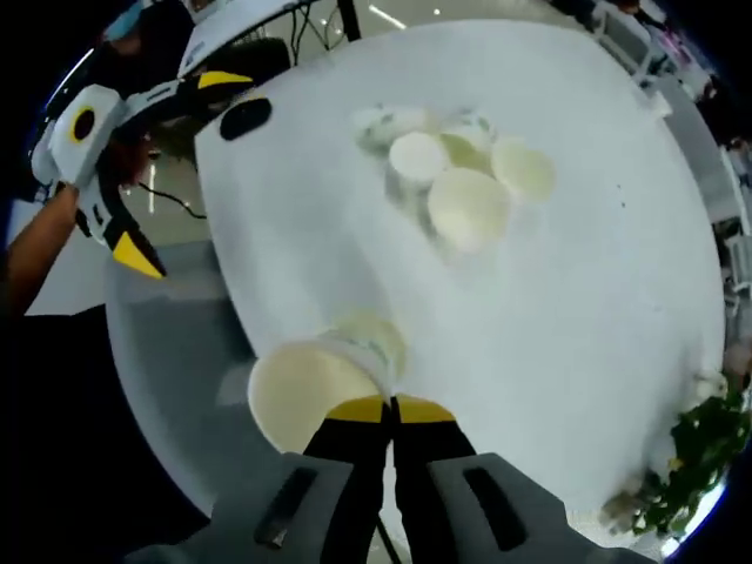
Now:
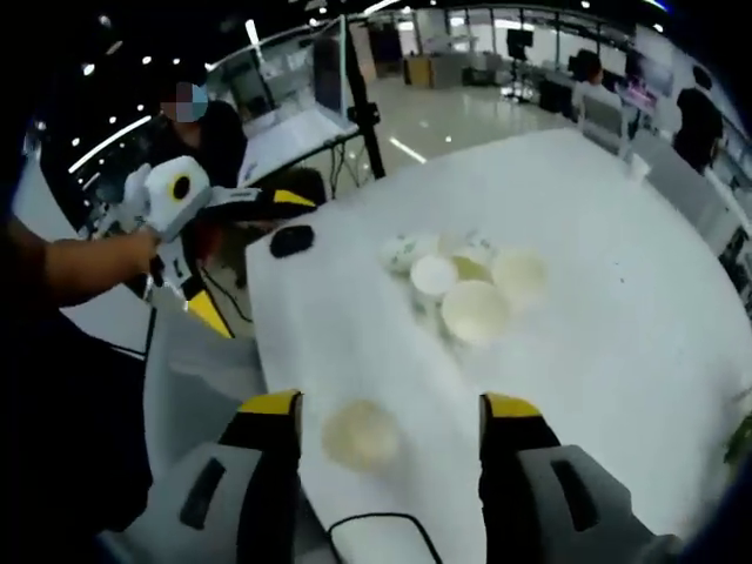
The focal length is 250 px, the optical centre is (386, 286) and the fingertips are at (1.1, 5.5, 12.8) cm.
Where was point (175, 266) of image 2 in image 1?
[95, 212]
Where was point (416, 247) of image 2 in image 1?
[396, 119]
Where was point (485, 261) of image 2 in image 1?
[483, 145]
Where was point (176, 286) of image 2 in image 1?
[99, 236]
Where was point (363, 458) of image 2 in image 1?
[332, 382]
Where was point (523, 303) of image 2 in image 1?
[526, 206]
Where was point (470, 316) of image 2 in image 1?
[461, 211]
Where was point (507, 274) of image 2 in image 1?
[508, 167]
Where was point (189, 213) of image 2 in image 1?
[100, 144]
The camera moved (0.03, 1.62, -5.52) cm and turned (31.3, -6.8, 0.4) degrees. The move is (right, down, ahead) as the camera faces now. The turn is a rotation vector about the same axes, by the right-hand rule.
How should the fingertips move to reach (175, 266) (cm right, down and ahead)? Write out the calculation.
Same point in image 1: (95, 212)
Lens distortion: too large to triangulate
Depth ≈ 16.9 cm
Right of the camera ≈ -19.5 cm
Down from the camera ≈ -1.9 cm
From the fingertips = (right, down, depth) - fingertips = (-19.5, -1.9, 16.9) - (1.1, 5.5, 12.8) = (-20.6, -7.4, 4.1) cm
Between the fingers? no
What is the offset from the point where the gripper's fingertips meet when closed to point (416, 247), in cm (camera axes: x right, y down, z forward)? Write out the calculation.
Same point in image 1: (396, 119)
Lens distortion: too large to triangulate
Depth ≈ 35.0 cm
Right of the camera = (x - centre x) · depth / focal length = (416 - 386) · 35.0 / 250 = 4.2 cm
Down from the camera = (y - centre y) · depth / focal length = (247 - 286) · 35.0 / 250 = -5.5 cm
From the fingertips = (right, down, depth) - fingertips = (4.2, -5.5, 35.0) - (1.1, 5.5, 12.8) = (3.1, -11.0, 22.2) cm
Between the fingers? no
